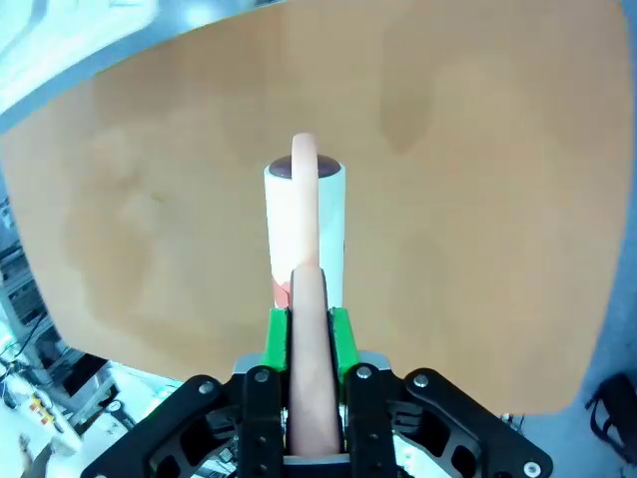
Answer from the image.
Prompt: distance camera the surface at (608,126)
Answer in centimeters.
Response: 28.6 cm

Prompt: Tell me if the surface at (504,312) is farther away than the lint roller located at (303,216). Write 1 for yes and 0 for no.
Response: 1

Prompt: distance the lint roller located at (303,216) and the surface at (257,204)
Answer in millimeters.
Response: 294 mm

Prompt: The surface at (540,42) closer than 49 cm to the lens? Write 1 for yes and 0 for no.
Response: 1

